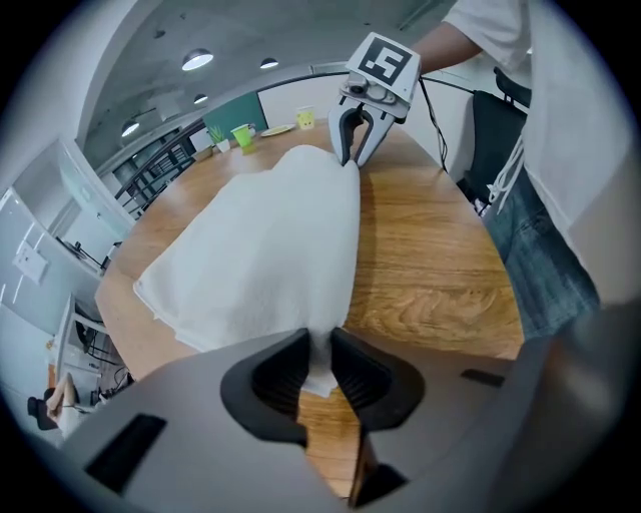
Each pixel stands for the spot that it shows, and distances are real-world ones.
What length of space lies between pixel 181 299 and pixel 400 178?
356 mm

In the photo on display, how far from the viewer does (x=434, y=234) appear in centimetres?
14.8

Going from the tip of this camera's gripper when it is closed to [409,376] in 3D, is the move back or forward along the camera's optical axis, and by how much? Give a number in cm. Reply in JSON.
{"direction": "back", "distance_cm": 6.3}

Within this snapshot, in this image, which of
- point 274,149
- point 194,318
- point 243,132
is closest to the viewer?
point 194,318

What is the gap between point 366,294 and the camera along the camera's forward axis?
0.408 feet

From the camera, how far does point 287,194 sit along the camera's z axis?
0.197 meters

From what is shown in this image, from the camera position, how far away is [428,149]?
1.945 ft

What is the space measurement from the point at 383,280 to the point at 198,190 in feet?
1.562

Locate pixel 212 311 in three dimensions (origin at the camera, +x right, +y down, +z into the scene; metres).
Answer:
(-0.107, 0.056, 0.128)

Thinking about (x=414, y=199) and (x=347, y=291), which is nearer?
(x=347, y=291)

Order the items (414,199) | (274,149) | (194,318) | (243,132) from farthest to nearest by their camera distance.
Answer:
1. (243,132)
2. (274,149)
3. (414,199)
4. (194,318)

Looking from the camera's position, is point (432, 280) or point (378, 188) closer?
point (432, 280)

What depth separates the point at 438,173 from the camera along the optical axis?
0.709 ft

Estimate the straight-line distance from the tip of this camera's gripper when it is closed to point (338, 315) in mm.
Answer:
11

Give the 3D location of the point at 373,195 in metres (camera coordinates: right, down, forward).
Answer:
(0.076, -0.084, 0.197)

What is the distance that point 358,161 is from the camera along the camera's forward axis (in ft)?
0.708

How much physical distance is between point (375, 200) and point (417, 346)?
6.85 inches

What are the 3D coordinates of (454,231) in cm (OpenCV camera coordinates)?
(16.3, -2.8, 14.5)

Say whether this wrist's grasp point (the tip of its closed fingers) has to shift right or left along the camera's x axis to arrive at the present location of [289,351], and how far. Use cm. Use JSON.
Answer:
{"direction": "left", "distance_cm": 2.5}

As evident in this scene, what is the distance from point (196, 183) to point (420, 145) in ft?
2.125

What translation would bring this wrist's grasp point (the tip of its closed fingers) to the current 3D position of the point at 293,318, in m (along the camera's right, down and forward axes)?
(-0.029, -0.001, 0.008)

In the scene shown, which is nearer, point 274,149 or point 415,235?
point 415,235

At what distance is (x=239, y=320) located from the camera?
122 millimetres

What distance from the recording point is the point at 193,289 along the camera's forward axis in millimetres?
143

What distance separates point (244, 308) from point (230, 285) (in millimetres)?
31

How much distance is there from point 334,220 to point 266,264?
8.2cm

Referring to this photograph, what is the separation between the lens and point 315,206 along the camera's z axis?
172 mm
